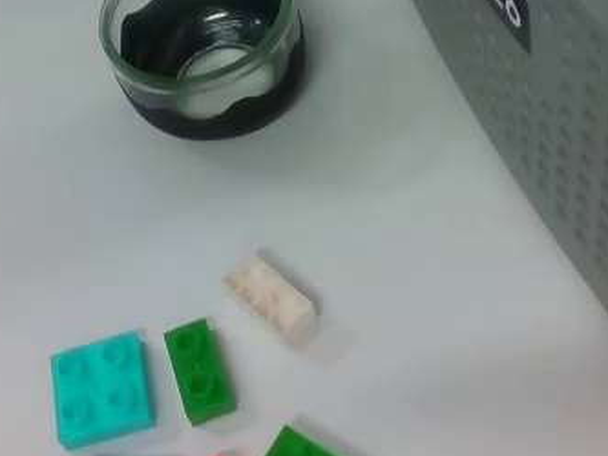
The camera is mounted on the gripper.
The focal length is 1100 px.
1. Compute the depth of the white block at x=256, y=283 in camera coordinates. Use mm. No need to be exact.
386
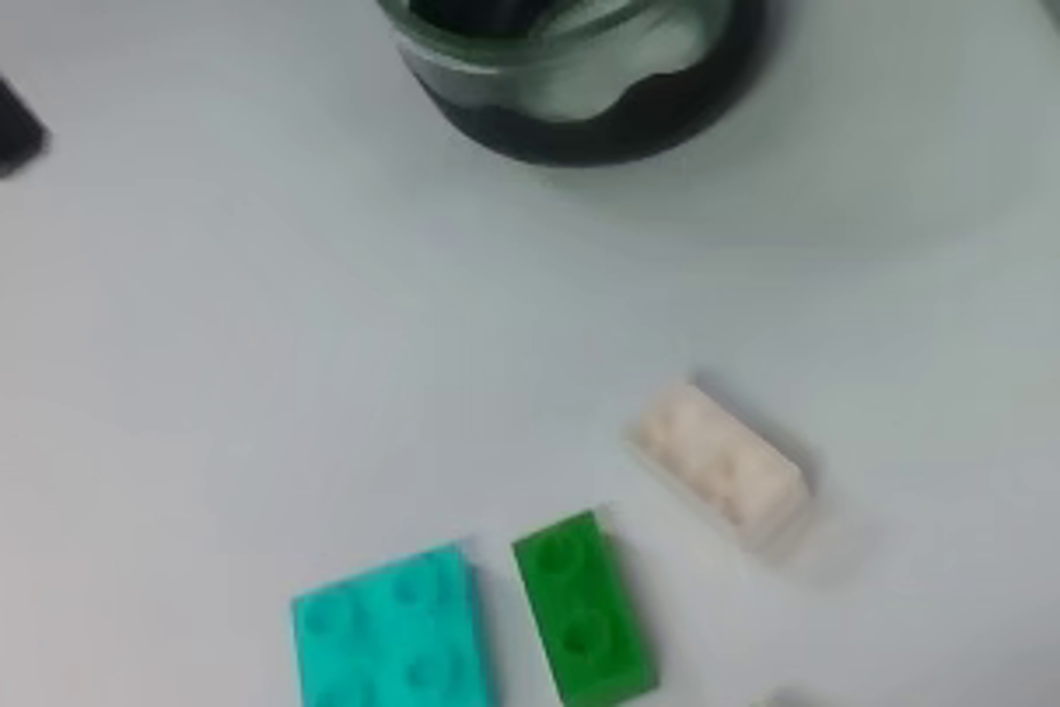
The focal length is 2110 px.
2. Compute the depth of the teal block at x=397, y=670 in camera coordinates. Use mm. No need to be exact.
361
